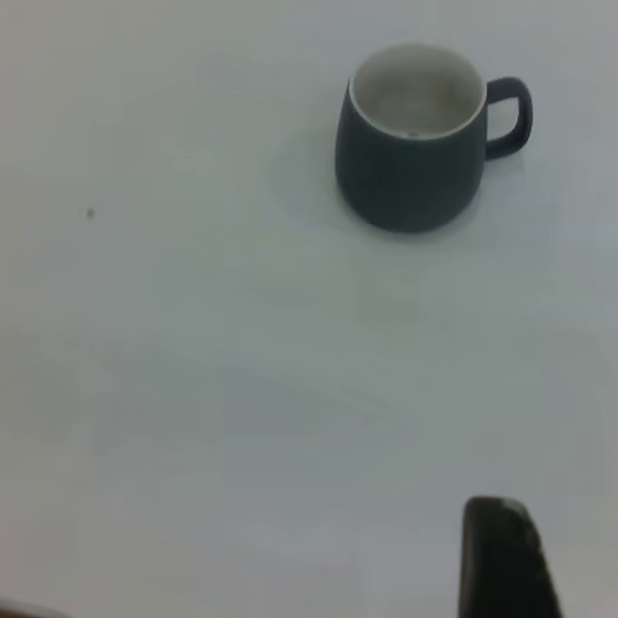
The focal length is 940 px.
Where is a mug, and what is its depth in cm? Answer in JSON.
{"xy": [411, 144], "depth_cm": 51.5}
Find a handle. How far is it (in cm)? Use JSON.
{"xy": [509, 88], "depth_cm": 59.9}
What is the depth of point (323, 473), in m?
0.49
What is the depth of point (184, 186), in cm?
59.8
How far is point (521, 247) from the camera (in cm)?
56.8
